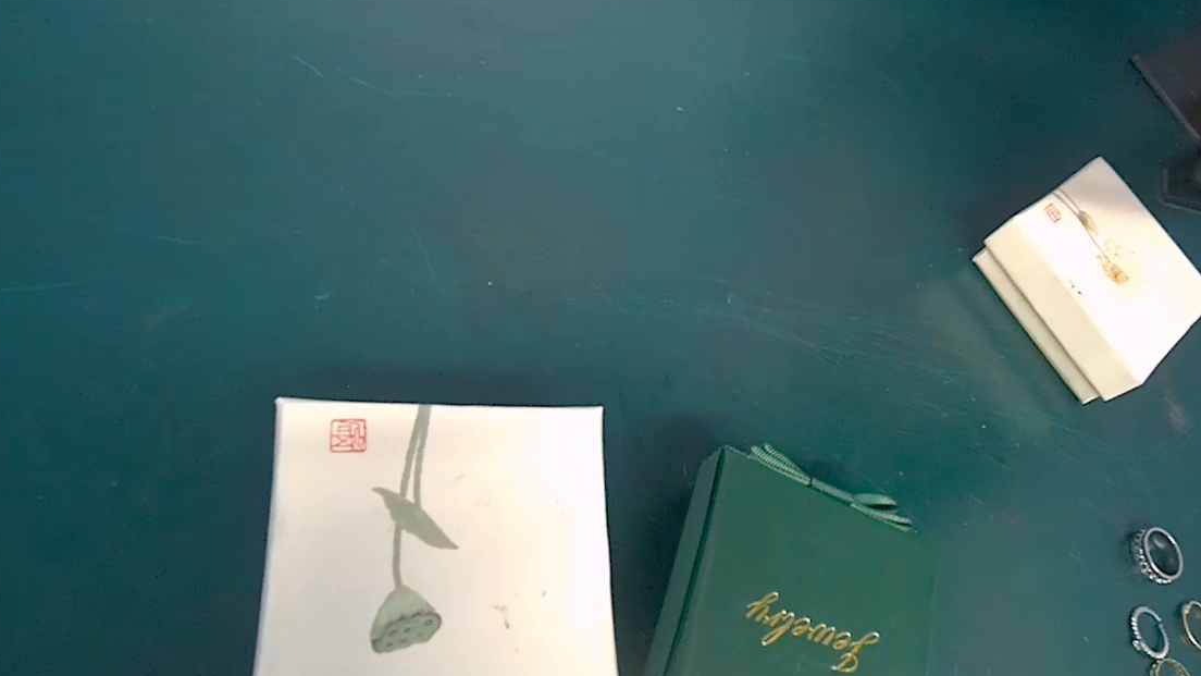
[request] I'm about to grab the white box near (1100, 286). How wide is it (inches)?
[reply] 3.3
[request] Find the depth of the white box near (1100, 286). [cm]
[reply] 32.1
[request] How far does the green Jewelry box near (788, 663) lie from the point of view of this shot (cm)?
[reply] 20.8
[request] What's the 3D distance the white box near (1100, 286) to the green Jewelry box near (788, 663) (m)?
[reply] 0.216
